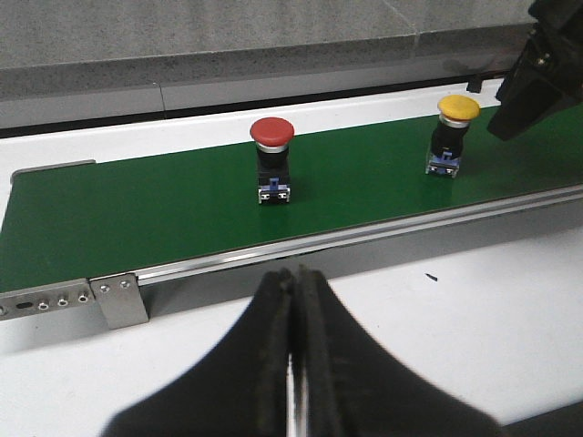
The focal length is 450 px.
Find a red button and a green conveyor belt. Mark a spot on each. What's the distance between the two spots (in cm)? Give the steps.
Red button: at (271, 131), depth ≈ 37.8 cm
Green conveyor belt: at (94, 220), depth ≈ 39.6 cm
Gap in the image plane ≈ 17.5 cm
Depth gap = 39.6 − 37.8 = 1.8 cm
Distance = √(gap in the image plane² + depth gap²) = √(17.5² + 1.8²) = 17.6 cm
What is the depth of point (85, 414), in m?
0.34
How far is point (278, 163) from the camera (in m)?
0.39
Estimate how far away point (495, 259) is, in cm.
46.3
